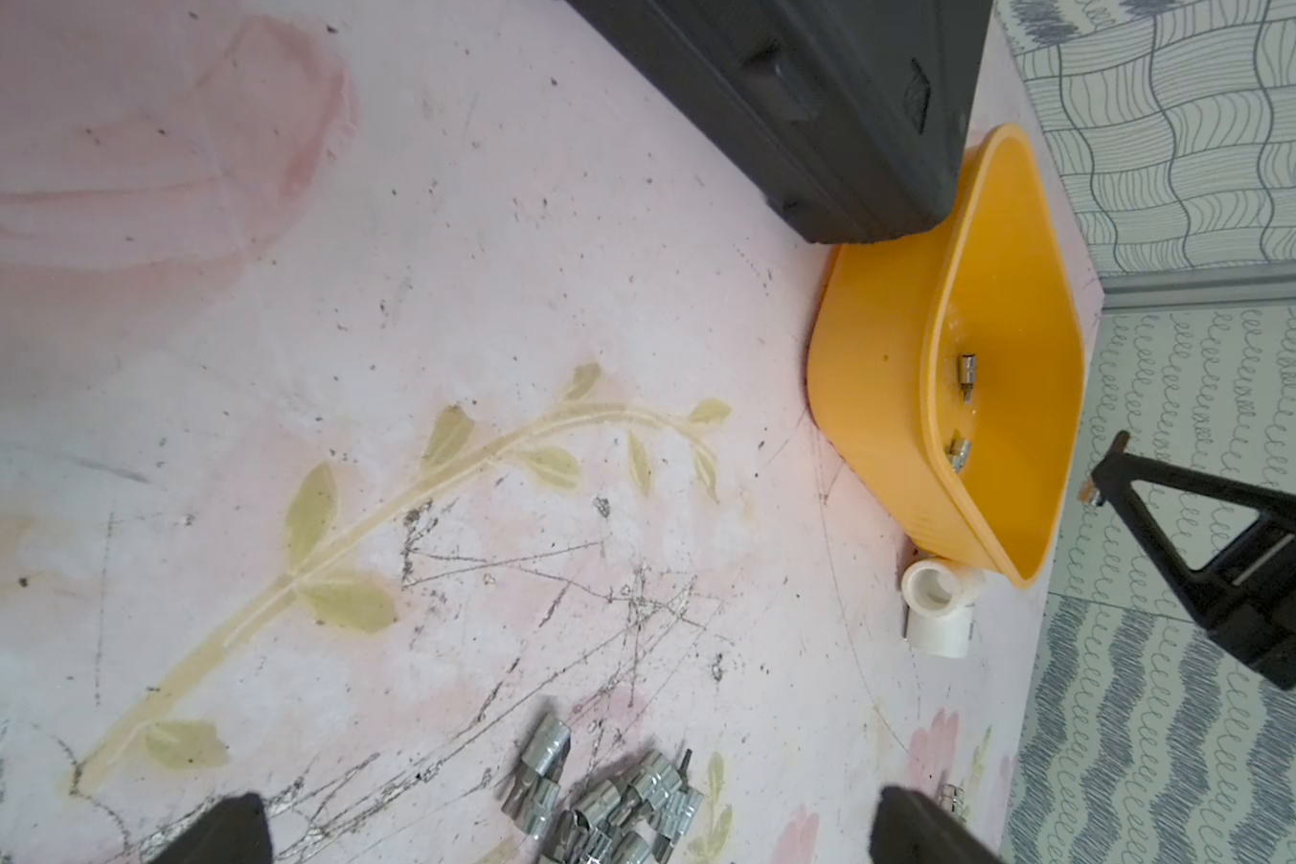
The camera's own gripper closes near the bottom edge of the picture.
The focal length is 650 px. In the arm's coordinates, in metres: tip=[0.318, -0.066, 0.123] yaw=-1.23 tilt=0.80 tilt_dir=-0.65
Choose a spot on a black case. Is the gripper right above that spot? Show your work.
Black case: pixel (803, 20)
Where the gripper would land: (315, 646)
Error right in the picture ≈ 0.121 m
Error up in the picture ≈ 0.166 m
Picture right, in the arm's axes = (cos(yaw), sin(yaw)) = (cos(-1.23), sin(-1.23)) = (0.334, -0.942)
Picture up, in the arm's axes = (-sin(yaw), cos(yaw)) = (0.942, 0.334)
Move = error right × picture right + error up × picture up = 0.121 × (0.334, -0.942) + 0.166 × (0.942, 0.334) = (0.197, -0.059) m
Goal = tip + move = (0.318, -0.066) + (0.197, -0.059) = (0.515, -0.125) m
Length of the move = √(0.197² + (-0.059)²) = 0.206 m
Lined up (within 0.02 m)? 0.206 ≥ 0.02, so no
